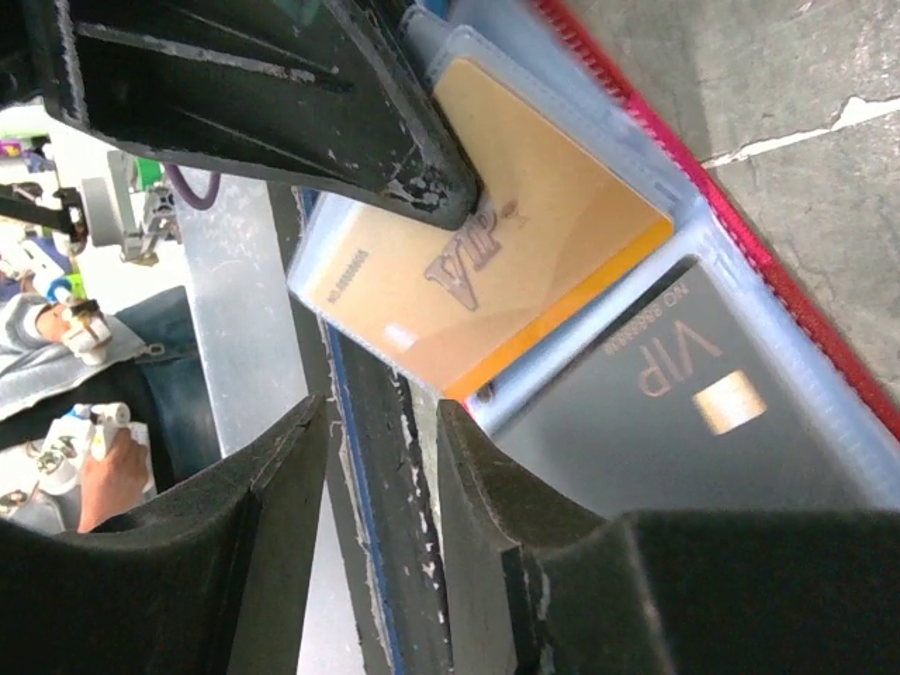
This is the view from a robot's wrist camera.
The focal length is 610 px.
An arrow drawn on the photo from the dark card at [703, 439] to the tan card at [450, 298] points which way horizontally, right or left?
Left.
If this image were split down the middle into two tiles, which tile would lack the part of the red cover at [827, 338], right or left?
Left.
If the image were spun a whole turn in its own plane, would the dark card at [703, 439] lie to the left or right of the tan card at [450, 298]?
Right.
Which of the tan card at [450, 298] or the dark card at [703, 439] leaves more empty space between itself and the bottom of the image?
The tan card.
